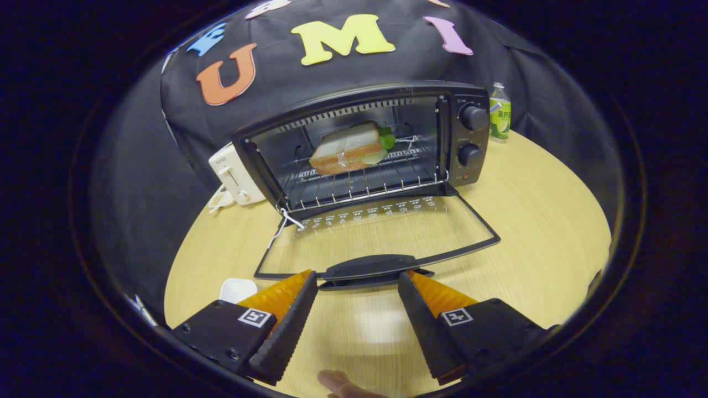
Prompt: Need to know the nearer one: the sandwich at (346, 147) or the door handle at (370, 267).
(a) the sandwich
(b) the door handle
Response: (b)

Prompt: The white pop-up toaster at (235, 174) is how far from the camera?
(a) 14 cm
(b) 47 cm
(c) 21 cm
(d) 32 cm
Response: (d)

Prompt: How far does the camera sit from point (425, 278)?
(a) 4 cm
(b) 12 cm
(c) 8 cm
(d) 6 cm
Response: (b)

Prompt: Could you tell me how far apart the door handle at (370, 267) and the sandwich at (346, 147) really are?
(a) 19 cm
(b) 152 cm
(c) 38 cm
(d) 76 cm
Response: (a)

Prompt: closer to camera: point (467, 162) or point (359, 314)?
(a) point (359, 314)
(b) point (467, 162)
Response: (a)

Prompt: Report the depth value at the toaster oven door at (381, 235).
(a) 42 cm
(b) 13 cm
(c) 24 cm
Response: (c)

